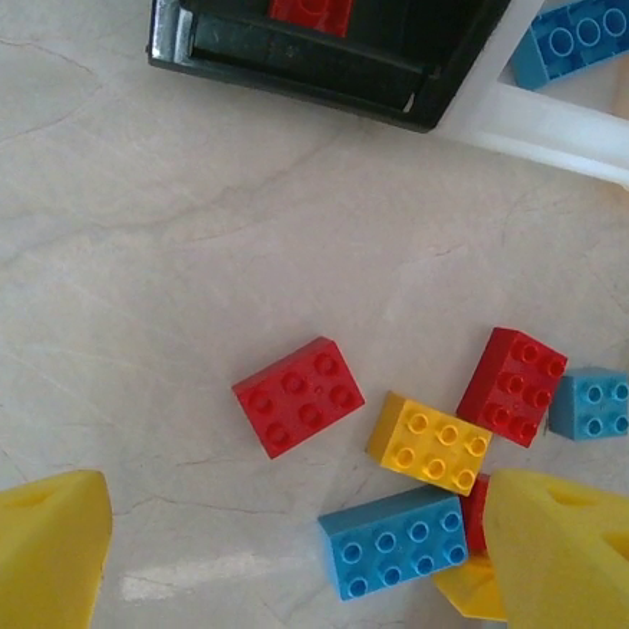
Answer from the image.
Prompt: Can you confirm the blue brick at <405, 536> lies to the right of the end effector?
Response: Yep

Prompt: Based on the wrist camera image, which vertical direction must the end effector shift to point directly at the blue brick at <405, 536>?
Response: Down

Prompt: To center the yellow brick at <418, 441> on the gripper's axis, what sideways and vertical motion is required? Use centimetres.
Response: 5.5 cm to the right; 10.0 cm down

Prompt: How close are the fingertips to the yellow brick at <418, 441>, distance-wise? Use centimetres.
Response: ~17.1 cm

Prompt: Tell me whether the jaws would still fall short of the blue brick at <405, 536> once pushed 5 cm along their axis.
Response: Yep

